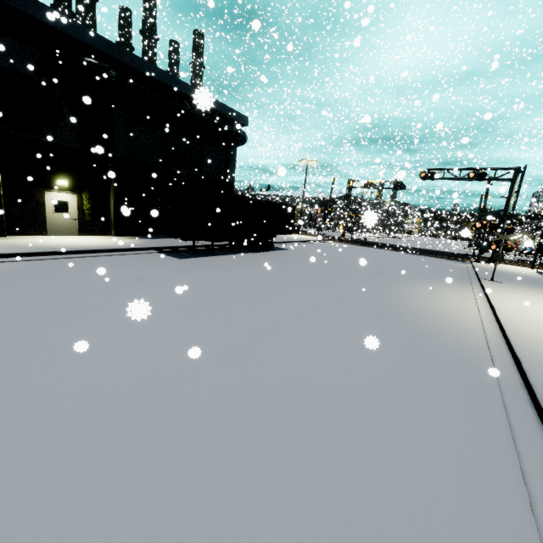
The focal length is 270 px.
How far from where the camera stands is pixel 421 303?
34.0 feet

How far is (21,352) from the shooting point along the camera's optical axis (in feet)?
15.0

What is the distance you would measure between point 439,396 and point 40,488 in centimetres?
539

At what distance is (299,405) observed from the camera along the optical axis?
3982 mm

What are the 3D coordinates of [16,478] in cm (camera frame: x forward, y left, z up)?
(259, 243, -197)

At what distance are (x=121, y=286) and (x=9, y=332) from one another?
348cm

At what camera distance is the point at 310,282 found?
11.9 m

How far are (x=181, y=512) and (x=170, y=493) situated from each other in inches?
8.5

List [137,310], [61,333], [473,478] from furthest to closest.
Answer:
1. [61,333]
2. [473,478]
3. [137,310]

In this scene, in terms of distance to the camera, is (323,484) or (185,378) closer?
(323,484)

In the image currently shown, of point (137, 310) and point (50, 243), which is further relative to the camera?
point (50, 243)

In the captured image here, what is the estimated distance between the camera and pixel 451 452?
3439mm

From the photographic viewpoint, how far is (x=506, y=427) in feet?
13.2

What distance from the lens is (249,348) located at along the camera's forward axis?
5.54 m

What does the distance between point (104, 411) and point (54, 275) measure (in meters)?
7.63

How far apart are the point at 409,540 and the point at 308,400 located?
1876 mm

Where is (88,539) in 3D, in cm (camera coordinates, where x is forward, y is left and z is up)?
(219, 148, -216)

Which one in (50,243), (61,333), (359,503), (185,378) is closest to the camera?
(359,503)

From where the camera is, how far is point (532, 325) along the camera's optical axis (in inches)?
323

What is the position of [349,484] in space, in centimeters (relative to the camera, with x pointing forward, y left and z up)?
(289, -84, -227)

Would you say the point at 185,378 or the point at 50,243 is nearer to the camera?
the point at 185,378

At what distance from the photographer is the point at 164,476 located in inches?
109

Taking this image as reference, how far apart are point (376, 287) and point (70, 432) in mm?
11572
